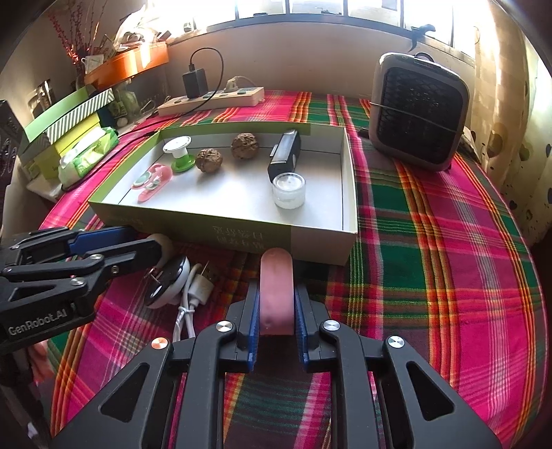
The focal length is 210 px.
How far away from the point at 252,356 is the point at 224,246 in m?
0.091

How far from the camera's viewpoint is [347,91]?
41.8cm

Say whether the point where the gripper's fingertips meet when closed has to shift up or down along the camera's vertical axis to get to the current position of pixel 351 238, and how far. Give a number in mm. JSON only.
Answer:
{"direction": "up", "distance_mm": 33}

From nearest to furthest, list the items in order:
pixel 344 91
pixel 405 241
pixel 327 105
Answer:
1. pixel 405 241
2. pixel 327 105
3. pixel 344 91

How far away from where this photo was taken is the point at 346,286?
0.128 m

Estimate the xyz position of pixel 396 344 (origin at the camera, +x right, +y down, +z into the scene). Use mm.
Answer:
(45, 42, 61)

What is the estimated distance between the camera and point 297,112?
0.327 meters

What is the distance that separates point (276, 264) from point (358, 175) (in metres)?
0.143

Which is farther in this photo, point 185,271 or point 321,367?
point 185,271

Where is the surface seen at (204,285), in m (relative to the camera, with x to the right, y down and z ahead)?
(-0.043, 0.032, 0.121)

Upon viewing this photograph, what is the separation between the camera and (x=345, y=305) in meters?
0.120

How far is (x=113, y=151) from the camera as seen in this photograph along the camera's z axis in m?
0.308

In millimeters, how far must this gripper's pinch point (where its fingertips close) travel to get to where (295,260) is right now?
25

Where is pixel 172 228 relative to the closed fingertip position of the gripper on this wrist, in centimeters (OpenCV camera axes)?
(-7.6, -3.9, 1.4)

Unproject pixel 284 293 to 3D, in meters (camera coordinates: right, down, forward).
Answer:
(0.005, 0.031, 0.104)

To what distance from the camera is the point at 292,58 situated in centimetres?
39.4

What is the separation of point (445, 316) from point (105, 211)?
0.968 feet

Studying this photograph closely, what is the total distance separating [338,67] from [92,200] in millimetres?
543

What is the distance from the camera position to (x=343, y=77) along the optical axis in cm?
39.5

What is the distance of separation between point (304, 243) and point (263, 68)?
1.733ft

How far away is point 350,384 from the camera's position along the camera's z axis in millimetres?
48

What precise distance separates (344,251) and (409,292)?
2.27 inches

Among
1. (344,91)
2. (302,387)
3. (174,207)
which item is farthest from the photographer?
(344,91)

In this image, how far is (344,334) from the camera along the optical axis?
72mm

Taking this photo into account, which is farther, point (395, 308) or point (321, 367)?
point (395, 308)

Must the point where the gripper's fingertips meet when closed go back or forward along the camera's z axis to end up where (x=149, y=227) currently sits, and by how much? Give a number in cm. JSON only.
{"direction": "forward", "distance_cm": 2.3}

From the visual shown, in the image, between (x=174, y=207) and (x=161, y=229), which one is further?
(x=174, y=207)
